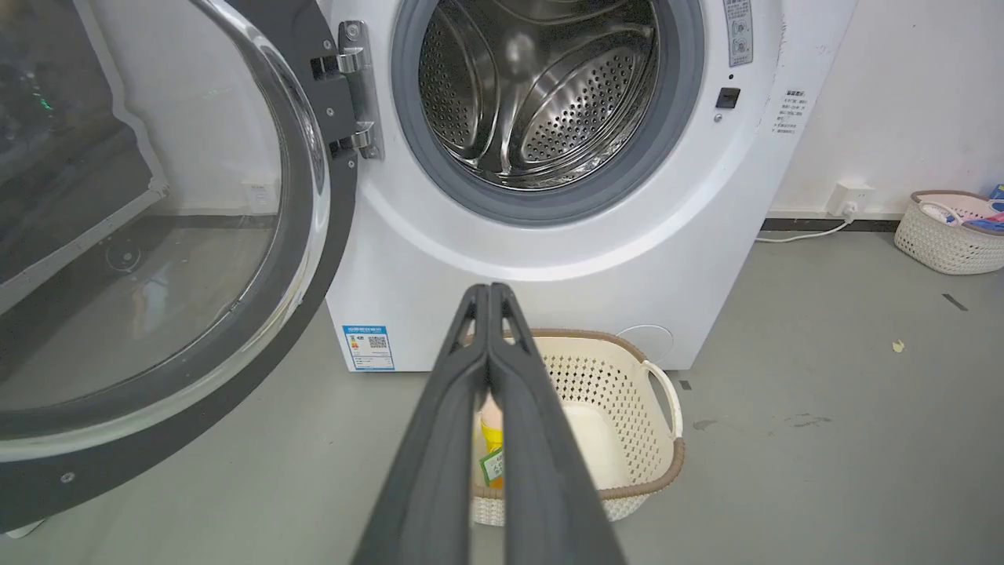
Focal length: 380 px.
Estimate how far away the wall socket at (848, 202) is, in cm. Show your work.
Actual span ~ 10.6 cm
Edges: (841, 217), (858, 182)
Span in pixels = sqrt((858 - 841)**2 + (217 - 182)**2) = 39 px
Distance = focal length * actual span / span in pixels = 380 * 10.6 / 39 = 103.3 cm
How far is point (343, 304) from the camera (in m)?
0.57
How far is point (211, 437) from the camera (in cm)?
60.1
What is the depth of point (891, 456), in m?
0.58
